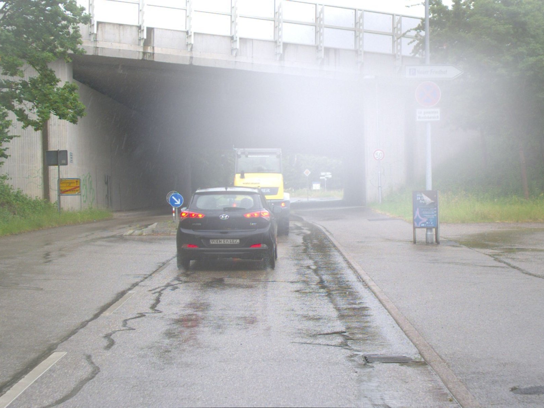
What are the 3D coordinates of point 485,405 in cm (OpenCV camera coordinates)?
(146, 137, 797)

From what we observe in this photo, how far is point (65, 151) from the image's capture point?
46682 mm

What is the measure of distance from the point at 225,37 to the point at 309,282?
40.2 m

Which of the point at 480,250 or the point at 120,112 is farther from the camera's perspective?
the point at 120,112

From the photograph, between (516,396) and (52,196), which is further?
(52,196)

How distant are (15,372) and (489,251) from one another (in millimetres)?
17002

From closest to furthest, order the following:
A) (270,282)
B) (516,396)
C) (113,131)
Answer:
1. (516,396)
2. (270,282)
3. (113,131)

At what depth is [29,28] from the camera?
41.7m

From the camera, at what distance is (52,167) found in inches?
2085

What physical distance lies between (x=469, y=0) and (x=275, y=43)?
972 cm

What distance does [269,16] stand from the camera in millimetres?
58254

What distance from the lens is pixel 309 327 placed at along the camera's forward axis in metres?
12.4

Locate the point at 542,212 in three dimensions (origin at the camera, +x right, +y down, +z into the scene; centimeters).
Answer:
(917, 28, 3958)

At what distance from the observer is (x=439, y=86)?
27524 millimetres

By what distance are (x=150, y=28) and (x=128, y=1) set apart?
1.58 metres

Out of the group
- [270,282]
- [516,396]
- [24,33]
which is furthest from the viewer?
[24,33]

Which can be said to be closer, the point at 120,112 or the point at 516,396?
the point at 516,396

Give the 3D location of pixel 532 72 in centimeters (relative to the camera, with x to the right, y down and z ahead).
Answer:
(1008, -504, 4511)

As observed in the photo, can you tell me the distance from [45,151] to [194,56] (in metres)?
8.67

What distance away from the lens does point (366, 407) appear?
7940mm

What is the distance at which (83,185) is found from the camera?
49.9 meters

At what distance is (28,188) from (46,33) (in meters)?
13.1

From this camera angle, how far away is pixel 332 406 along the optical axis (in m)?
8.00
